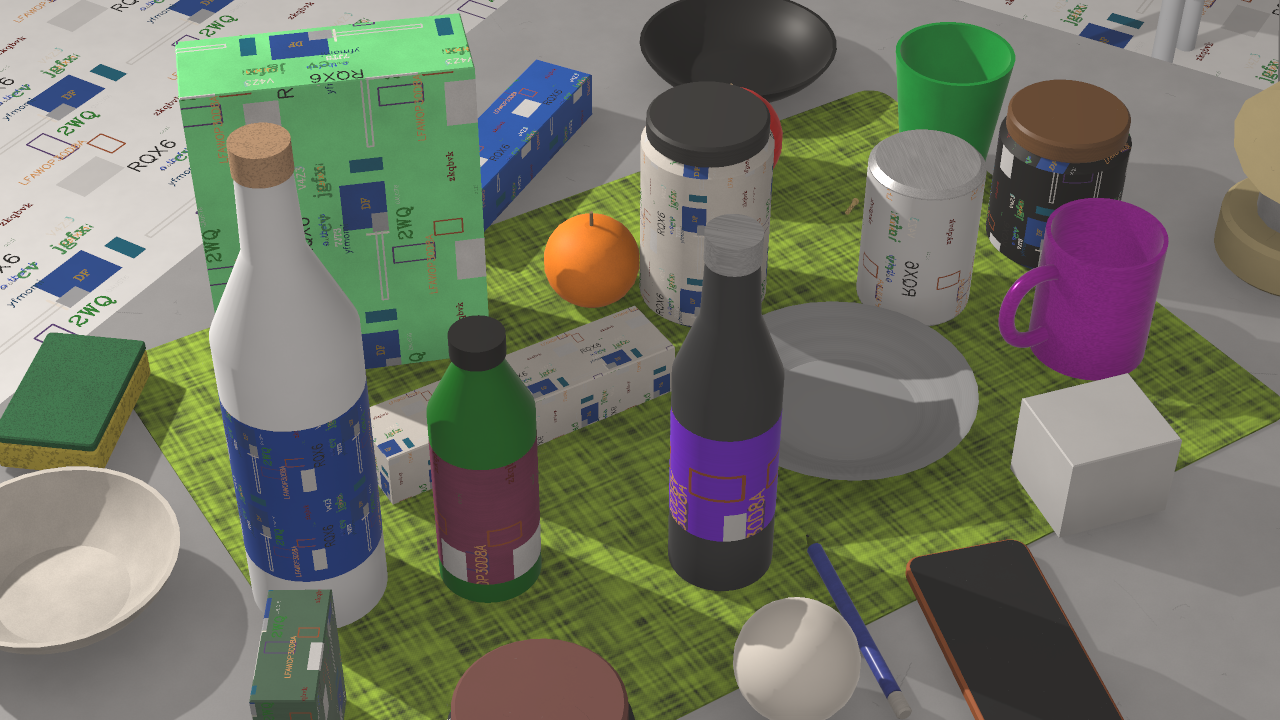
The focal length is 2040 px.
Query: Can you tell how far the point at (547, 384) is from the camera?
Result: Around 123 cm.
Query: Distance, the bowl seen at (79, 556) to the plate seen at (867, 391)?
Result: Around 48 cm.
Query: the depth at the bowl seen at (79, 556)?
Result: Around 117 cm.
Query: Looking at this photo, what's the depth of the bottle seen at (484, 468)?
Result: Around 108 cm.
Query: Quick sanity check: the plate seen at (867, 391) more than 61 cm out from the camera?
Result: Yes.
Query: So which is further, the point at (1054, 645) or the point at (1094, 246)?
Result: The point at (1094, 246).
